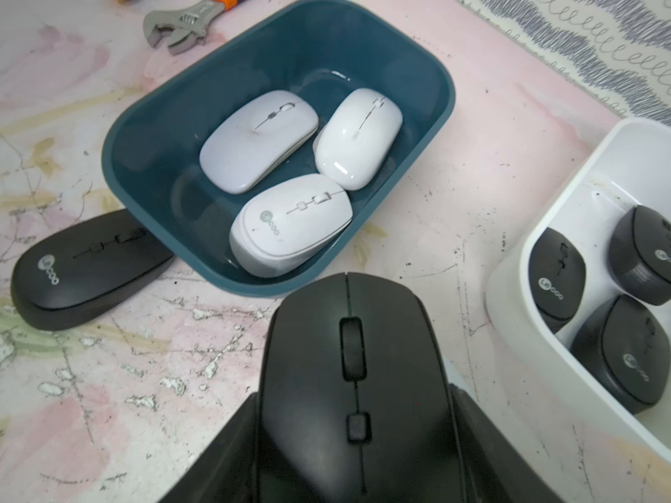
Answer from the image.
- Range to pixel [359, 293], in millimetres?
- Maybe 91 millimetres.
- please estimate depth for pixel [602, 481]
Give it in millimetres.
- Close to 195 millimetres.
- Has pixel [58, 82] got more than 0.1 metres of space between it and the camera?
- yes
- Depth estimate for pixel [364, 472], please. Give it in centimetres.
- I'd say 6.9 centimetres.
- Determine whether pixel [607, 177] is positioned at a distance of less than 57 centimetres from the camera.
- yes
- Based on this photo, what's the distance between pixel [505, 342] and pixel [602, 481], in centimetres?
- Straight line: 10.7 centimetres.
